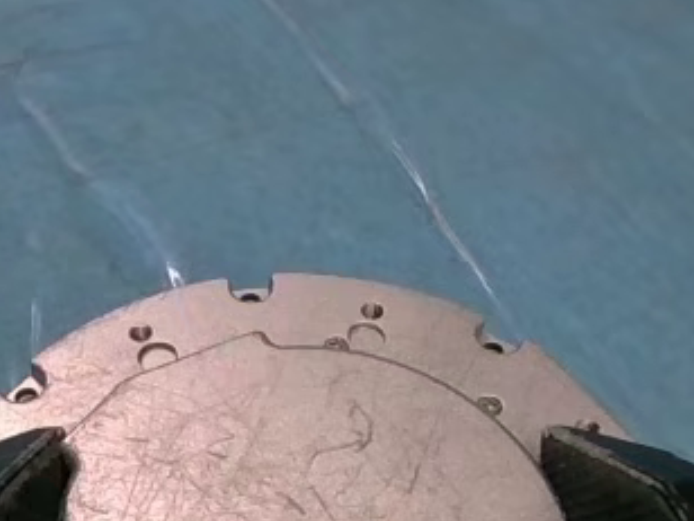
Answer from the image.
Determine whether the spot at pixel column 442, row 409 or the spot at pixel column 600, row 233 is closer to the camera.
Answer:
spot at pixel column 442, row 409
Depth reading at the spot at pixel column 686, row 357, in m? Number only.
Answer:
0.180
How far is the spot at pixel column 255, row 371 to the spot at pixel column 600, row 233, in m? Number only.
Answer:
0.117
distance from camera to the spot at pixel column 690, row 332, in m? Number only.
Answer:
0.185
Quick one: depth of the spot at pixel column 255, row 371, in m? Number only.
Answer:
0.104
